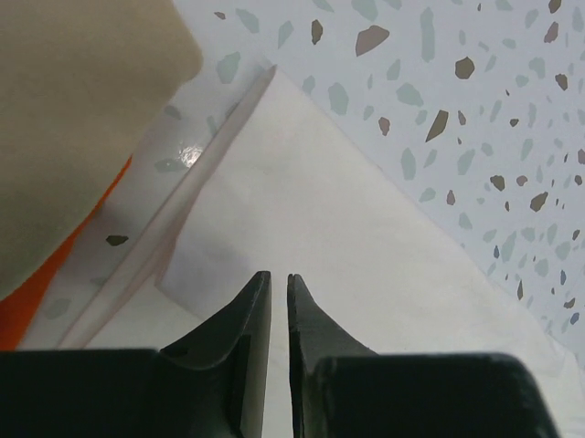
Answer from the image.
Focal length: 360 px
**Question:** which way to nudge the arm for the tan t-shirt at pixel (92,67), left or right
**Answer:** left

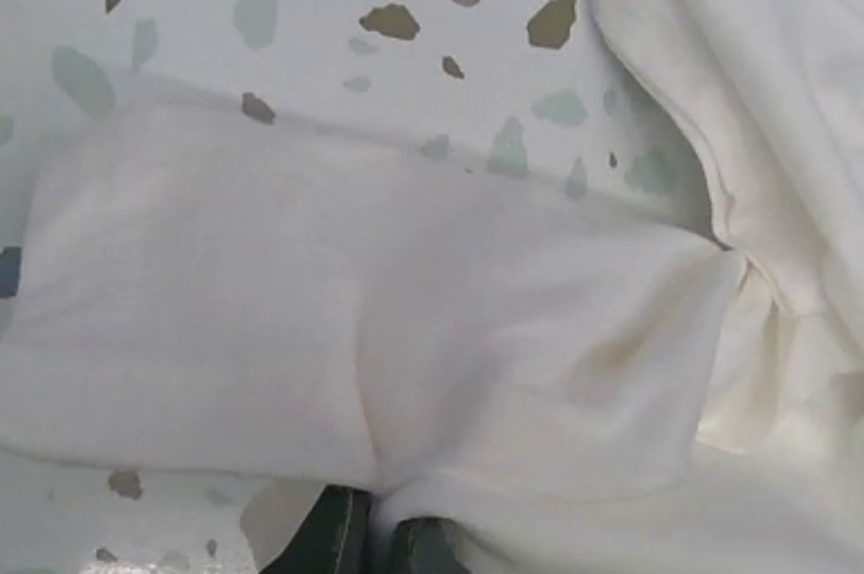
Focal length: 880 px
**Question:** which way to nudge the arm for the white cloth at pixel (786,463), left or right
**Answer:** right

